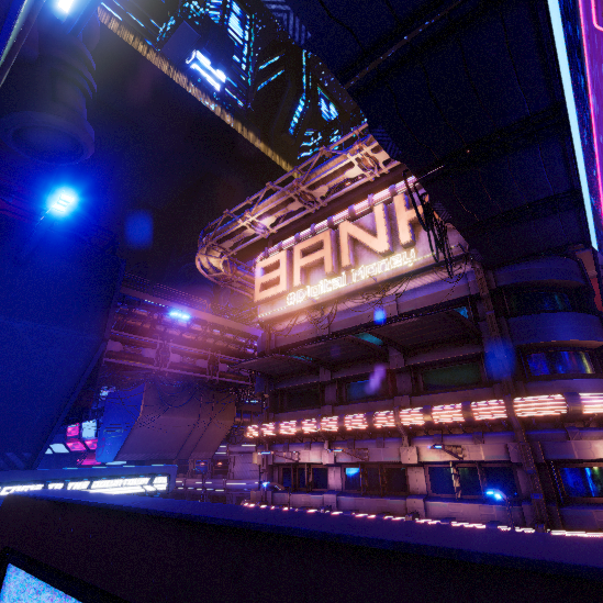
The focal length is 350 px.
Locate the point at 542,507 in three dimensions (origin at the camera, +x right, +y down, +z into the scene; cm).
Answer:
(924, 789, 1348)

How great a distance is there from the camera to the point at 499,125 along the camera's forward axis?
955cm

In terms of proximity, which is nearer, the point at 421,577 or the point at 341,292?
the point at 421,577

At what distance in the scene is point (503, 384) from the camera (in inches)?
610

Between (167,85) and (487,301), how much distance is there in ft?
260

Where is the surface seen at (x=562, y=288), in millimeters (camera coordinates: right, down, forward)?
(12909, -682, 16959)

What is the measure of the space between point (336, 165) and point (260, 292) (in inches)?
419

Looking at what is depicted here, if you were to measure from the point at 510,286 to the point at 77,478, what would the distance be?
1880 centimetres

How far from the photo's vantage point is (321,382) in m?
22.6

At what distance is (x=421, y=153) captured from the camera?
34.3ft

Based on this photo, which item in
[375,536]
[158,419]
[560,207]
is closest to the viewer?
[375,536]

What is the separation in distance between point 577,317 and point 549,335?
168cm

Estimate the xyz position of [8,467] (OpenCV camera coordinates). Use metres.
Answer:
(-8.61, 4.85, 10.75)

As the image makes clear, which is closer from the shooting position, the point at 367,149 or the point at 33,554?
the point at 33,554

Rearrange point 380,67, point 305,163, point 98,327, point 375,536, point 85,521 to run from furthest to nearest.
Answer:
point 305,163
point 98,327
point 380,67
point 85,521
point 375,536

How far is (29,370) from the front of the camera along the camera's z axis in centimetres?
977

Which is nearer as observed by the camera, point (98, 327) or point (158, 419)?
point (98, 327)

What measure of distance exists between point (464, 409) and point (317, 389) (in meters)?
9.97

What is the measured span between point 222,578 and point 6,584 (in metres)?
1.92

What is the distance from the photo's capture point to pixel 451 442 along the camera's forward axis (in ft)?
54.2

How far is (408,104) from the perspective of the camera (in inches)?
353

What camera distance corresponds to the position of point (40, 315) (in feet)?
31.0

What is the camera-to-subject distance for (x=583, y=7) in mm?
5445
